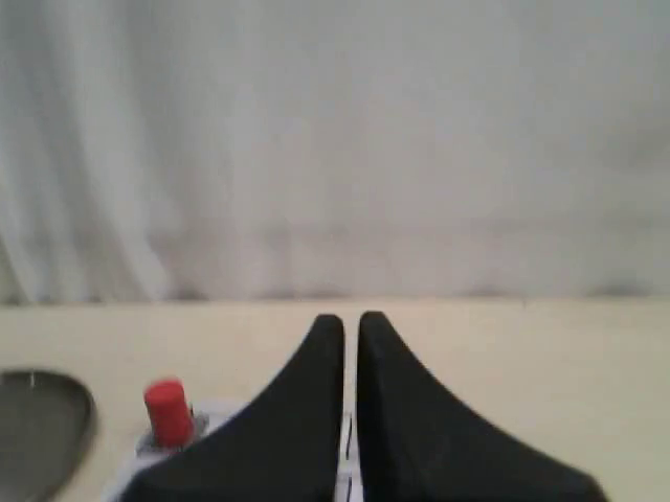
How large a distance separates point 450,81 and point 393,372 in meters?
0.530

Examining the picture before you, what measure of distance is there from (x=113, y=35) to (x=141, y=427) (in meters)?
0.417

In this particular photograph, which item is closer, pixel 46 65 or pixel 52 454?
pixel 52 454

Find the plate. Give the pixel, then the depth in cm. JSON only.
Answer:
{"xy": [41, 419], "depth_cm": 50.5}

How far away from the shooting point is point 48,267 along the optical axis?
73.5cm

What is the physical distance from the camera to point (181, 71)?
59.0 centimetres

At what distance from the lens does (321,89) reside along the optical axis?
23.01 inches

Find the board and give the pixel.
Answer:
(215, 421)

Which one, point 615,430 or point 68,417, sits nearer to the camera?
point 615,430

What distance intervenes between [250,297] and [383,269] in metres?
0.192

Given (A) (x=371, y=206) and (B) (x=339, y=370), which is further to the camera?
(A) (x=371, y=206)

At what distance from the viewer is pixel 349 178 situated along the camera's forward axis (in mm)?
632

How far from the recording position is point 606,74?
55.1cm

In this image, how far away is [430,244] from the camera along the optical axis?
0.664 meters

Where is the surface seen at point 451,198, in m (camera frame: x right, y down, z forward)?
(0.145, -0.040, 0.632)

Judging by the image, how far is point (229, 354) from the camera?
0.590 m

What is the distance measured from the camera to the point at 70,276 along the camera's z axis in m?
0.739

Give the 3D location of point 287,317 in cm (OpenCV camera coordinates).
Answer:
(-5.9, 11.0, 65.5)

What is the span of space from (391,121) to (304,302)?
10.29 inches
